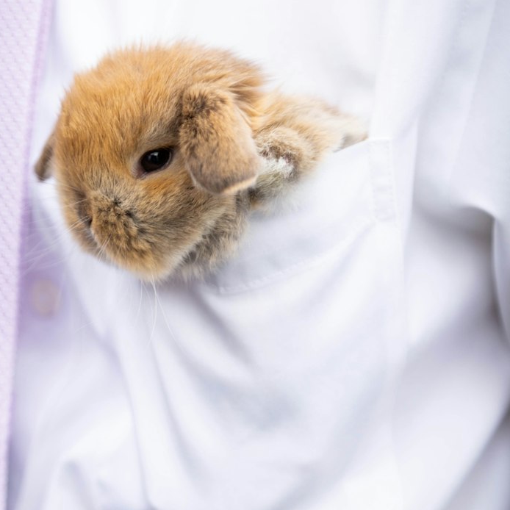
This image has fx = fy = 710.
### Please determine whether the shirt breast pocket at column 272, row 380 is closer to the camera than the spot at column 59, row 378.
yes

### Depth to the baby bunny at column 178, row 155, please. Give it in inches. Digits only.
7.3

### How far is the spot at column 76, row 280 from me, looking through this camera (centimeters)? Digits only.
23.4

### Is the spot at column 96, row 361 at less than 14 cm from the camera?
no

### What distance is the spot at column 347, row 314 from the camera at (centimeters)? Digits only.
19.3

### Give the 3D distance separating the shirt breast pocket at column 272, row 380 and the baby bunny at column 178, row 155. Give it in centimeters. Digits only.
6.6

